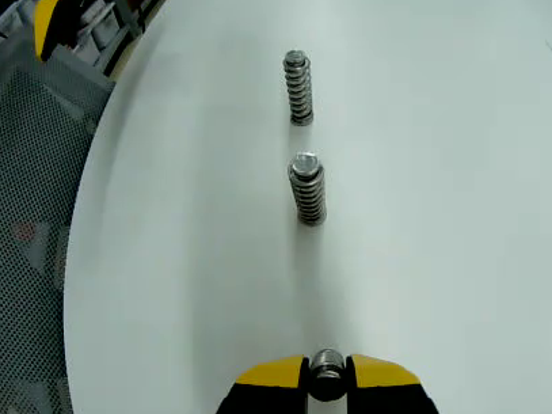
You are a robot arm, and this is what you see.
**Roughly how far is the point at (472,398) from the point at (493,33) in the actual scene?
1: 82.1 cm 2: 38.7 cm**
2

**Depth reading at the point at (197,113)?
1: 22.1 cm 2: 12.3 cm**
1

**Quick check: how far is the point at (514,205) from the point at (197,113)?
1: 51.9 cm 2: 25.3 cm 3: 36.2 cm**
2

